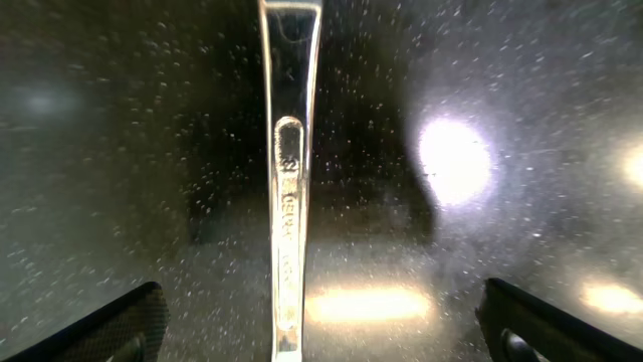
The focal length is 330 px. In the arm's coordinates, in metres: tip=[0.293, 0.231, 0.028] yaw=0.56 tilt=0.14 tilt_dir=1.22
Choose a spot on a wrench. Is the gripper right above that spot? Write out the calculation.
Wrench: pixel (286, 202)
Where the gripper would land: (312, 256)
Offset right in the image ≈ -0.009 m
Offset up in the image ≈ 0.023 m
Image right, in the arm's axes = (cos(yaw), sin(yaw)) = (cos(0.56), sin(0.56)) = (0.847, 0.531)
Image up, in the arm's axes = (-sin(yaw), cos(yaw)) = (-0.531, 0.847)
Move = offset right × image right + offset up × image up = -0.009 × (0.847, 0.531) + 0.023 × (-0.531, 0.847) = (-0.020, 0.015) m
Target = tip + move = (0.293, 0.231) + (-0.020, 0.015) = (0.273, 0.246) m
Length of the move = √((-0.020)² + 0.015²) = 0.025 m
Lined up (within 0.02 m)? 0.025 ≥ 0.02, so no
